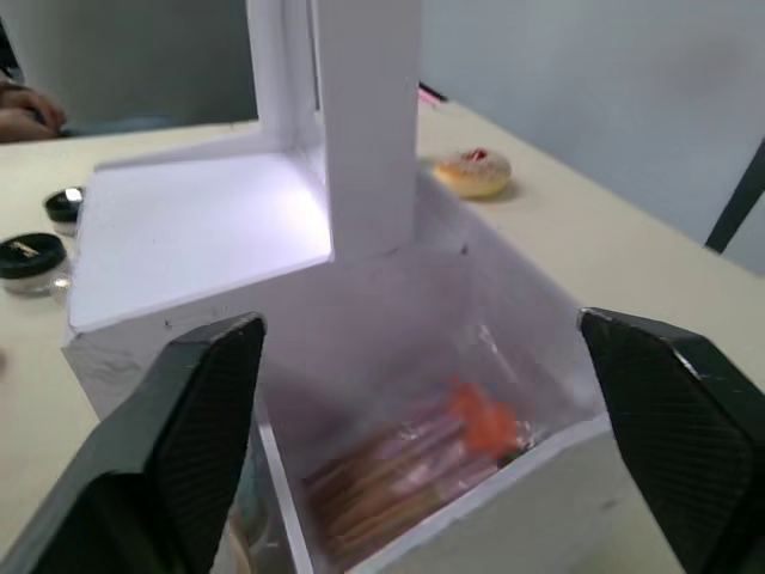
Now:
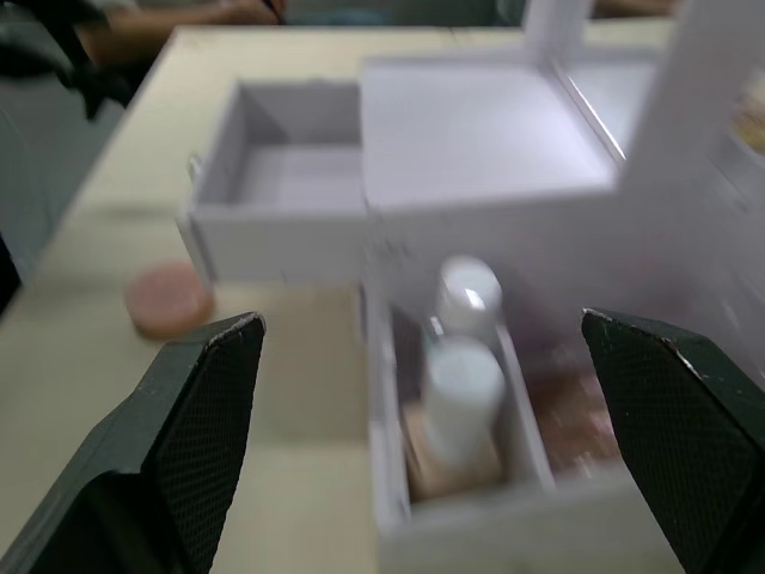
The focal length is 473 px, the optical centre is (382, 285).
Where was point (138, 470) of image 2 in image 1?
on the gripper
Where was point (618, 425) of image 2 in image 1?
on the gripper
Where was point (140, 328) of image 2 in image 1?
out of view
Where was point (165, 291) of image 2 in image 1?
out of view
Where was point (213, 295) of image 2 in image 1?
out of view
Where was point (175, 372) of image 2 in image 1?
on the gripper
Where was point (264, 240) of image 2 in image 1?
out of view
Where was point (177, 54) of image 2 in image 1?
out of view
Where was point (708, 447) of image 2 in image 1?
on the gripper
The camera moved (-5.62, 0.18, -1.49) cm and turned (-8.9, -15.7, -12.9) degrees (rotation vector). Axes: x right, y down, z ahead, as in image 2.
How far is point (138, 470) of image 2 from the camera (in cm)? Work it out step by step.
Match in image 1: it moves with the camera, so can't triangulate
Depth by eye: about 5.5 cm
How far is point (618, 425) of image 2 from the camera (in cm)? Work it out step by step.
Match in image 1: it moves with the camera, so can't triangulate
Depth by eye: about 8.9 cm
